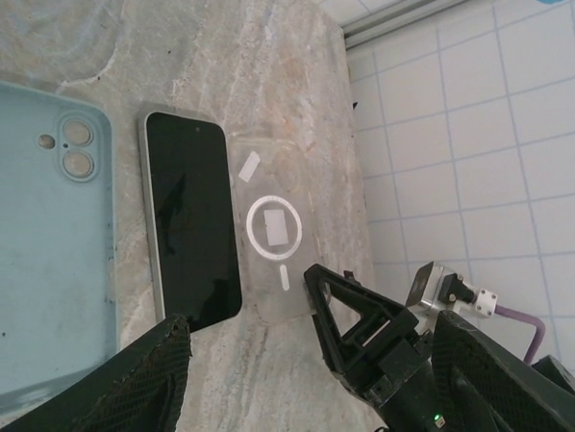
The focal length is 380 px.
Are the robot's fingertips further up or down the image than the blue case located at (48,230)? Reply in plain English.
In the image, the robot's fingertips appear further down.
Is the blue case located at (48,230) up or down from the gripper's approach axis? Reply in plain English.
In the end effector's frame, pointing straight at the blue case located at (48,230) requires the gripper to move down.
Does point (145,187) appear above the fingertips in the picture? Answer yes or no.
Yes.
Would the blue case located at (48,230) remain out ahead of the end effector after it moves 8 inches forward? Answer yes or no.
no
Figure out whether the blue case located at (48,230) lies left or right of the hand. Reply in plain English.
The blue case located at (48,230) is positioned to the gripper's left.
